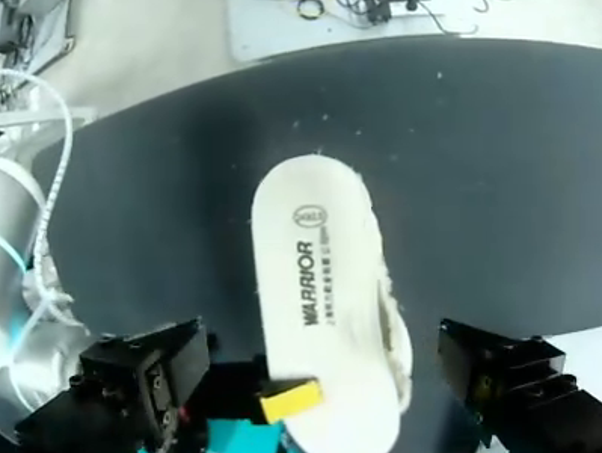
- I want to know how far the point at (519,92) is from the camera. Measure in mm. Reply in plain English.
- Measured from the camera, the point at (519,92) is 251 mm away.
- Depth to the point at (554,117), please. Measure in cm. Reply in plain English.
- The point at (554,117) is at a depth of 24.6 cm.
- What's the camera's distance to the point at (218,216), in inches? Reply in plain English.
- The distance from the camera to the point at (218,216) is 14.5 in.
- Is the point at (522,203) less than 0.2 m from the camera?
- No
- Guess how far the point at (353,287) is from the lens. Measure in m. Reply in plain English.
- From the viewpoint of this photo, the point at (353,287) is 0.173 m away.
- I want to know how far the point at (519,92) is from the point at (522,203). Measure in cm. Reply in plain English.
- The estimated distance from the point at (522,203) to the point at (519,92) is 11.9 cm.
